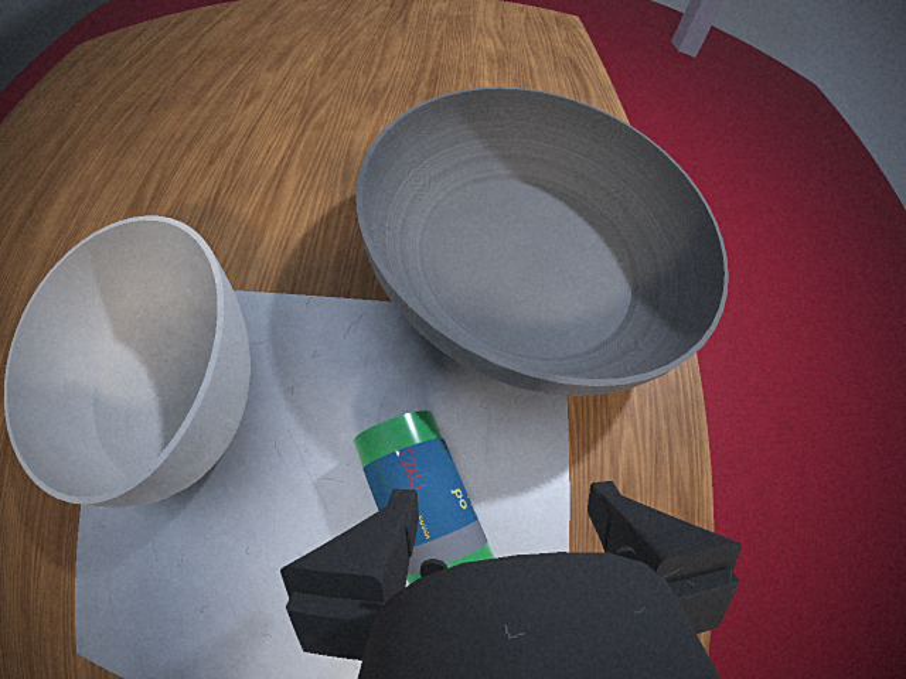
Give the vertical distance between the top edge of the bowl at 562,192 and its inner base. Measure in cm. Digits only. 7
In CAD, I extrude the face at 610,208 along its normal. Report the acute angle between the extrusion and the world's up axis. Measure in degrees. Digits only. 38
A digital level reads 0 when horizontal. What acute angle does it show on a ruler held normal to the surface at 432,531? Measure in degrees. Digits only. 85
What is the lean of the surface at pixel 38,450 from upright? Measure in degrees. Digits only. 3
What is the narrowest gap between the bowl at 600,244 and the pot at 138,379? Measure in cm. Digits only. 7
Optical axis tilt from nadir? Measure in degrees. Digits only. 25
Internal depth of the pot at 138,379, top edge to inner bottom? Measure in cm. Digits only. 7
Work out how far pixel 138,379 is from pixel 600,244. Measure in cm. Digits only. 34
